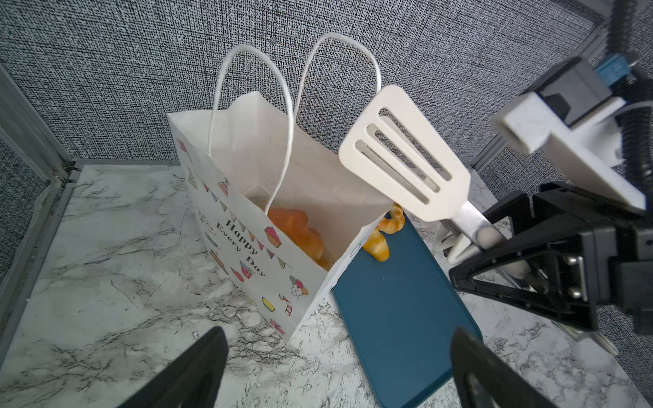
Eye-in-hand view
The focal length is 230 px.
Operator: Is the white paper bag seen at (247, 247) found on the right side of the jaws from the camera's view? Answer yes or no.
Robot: no
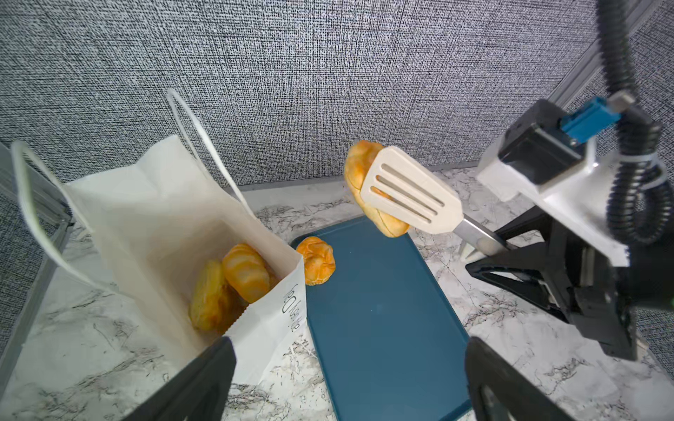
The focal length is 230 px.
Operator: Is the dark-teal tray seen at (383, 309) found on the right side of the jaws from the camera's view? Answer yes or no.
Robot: yes
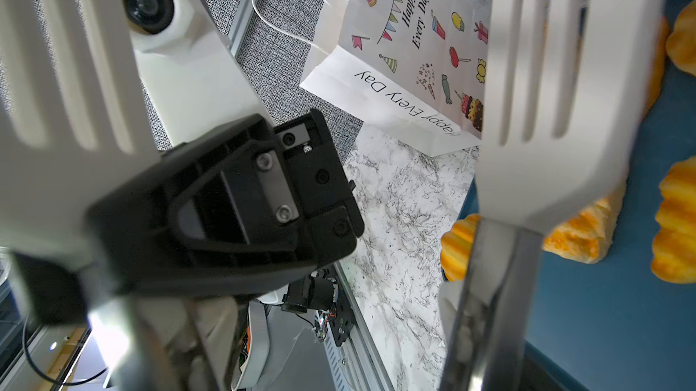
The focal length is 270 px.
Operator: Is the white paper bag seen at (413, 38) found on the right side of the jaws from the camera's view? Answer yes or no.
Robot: yes
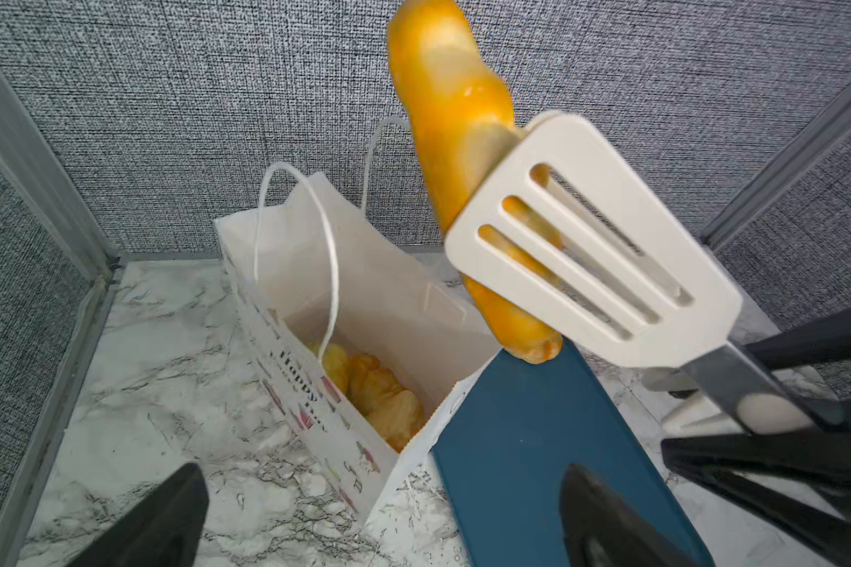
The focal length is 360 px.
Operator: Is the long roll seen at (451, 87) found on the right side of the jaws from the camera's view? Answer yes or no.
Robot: yes
